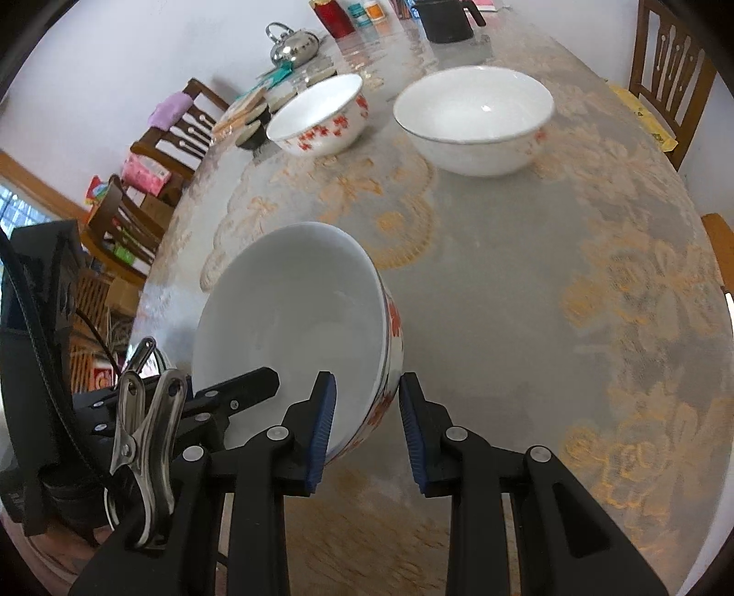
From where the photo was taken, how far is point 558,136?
185mm

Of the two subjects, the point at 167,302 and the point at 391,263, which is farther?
the point at 167,302

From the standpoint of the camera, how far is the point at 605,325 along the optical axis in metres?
0.132

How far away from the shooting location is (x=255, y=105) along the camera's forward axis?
51.2 cm

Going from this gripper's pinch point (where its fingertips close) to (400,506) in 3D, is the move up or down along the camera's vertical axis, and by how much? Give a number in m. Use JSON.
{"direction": "down", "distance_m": 0.091}

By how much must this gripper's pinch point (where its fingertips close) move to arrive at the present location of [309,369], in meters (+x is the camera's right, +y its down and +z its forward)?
(-0.037, 0.001, 0.039)

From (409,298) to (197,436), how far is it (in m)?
0.156

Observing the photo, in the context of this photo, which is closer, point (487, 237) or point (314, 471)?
point (314, 471)

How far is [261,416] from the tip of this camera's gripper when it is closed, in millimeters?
76

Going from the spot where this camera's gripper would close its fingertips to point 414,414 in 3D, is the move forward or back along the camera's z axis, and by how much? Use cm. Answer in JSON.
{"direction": "back", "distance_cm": 3.9}

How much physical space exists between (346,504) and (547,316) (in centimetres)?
18.3

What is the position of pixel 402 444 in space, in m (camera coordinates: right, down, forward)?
(0.022, 0.086, 0.163)

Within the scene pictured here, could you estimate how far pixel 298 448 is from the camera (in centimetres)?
7.4

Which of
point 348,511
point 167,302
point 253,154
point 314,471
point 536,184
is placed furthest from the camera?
point 253,154

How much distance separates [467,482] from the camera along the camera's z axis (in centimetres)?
5.7

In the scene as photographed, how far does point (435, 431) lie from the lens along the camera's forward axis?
0.081 metres

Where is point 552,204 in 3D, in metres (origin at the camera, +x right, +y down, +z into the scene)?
(0.141, -0.079, 0.172)

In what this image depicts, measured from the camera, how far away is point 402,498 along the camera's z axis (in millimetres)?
150

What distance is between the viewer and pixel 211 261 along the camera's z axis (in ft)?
1.089

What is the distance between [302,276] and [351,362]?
59 millimetres

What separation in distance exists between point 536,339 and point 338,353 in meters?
0.121

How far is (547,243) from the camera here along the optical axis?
0.165m

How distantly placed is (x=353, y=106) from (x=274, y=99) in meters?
0.456

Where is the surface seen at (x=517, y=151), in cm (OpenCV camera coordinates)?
(9.7, -10.2, 14.4)

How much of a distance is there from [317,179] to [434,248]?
171 millimetres

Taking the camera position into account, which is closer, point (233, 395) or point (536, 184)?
point (233, 395)

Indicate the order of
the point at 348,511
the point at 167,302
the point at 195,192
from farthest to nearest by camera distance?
the point at 195,192
the point at 167,302
the point at 348,511
